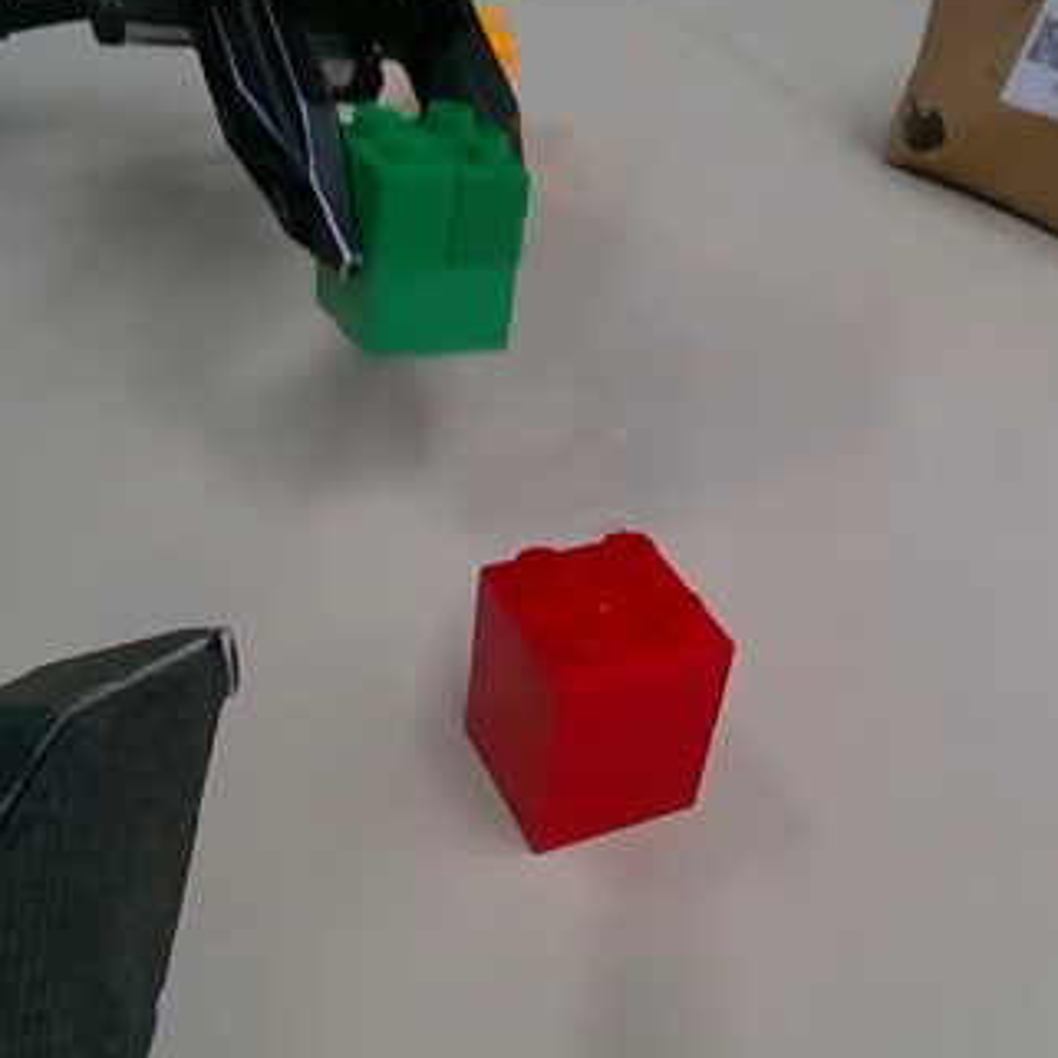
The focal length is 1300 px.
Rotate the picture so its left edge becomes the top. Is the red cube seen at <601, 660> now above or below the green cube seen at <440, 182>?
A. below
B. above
A. below
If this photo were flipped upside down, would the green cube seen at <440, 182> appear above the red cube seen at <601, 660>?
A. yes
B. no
B. no
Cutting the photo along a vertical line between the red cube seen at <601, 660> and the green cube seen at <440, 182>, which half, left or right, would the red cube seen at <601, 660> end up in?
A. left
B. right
B. right
